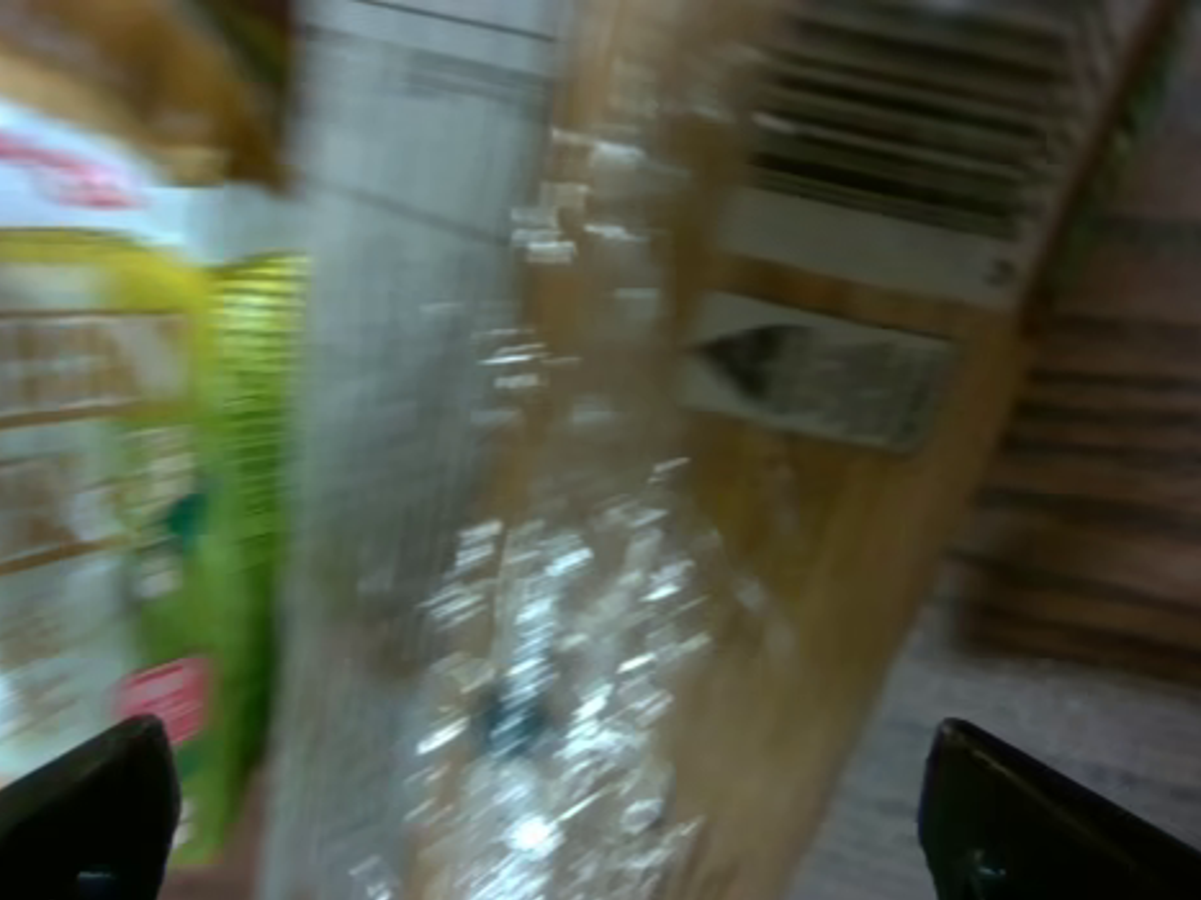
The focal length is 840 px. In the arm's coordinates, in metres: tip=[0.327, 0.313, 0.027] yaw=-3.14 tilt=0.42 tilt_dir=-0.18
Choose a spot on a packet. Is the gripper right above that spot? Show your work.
Packet: pixel (6, 183)
Spot straight below the gripper: (543, 765)
Offset right in the picture ≈ -0.067 m
Offset up in the picture ≈ 0.062 m
Picture right, in the arm's axes = (cos(yaw), sin(yaw)) = (cos(-3.14), sin(-3.14)) = (-1.000, -0.002)
Picture up, in the arm's axes = (-sin(yaw), cos(yaw)) = (0.002, -1.000)
Move = offset right * picture right + offset up * picture up = -0.067 * (-1.000, -0.002) + 0.062 * (0.002, -1.000) = (0.067, -0.062) m
New position = tip + move = (0.327, 0.313) + (0.067, -0.062) = (0.394, 0.251) m
Length of the move = sqrt(0.067^2 + (-0.062)^2) = 0.091 m
Lined up (within 0.02 m)? 0.091 >= 0.02, so no
